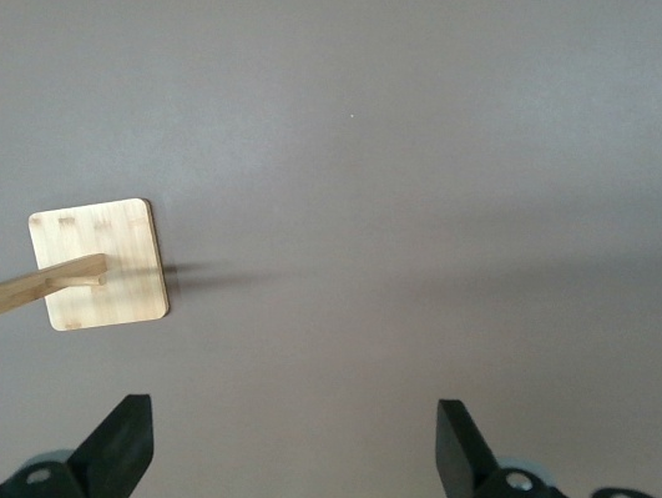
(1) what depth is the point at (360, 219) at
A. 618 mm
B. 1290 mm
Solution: A
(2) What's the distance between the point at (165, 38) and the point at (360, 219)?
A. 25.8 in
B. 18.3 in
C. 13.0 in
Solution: C
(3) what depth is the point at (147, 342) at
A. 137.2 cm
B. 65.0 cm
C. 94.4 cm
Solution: B
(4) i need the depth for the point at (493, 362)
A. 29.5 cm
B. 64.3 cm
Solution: B
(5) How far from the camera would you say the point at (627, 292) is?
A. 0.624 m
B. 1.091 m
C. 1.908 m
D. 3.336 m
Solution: A
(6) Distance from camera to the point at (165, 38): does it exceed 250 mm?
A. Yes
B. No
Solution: A
